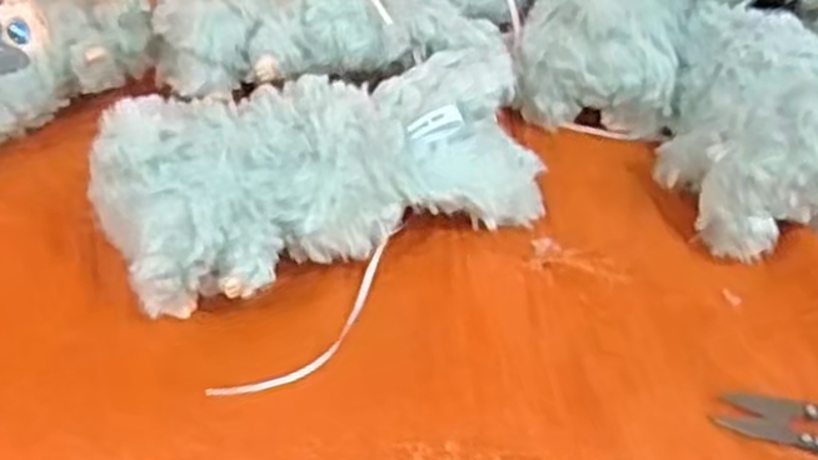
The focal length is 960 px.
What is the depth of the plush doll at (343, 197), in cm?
46.3
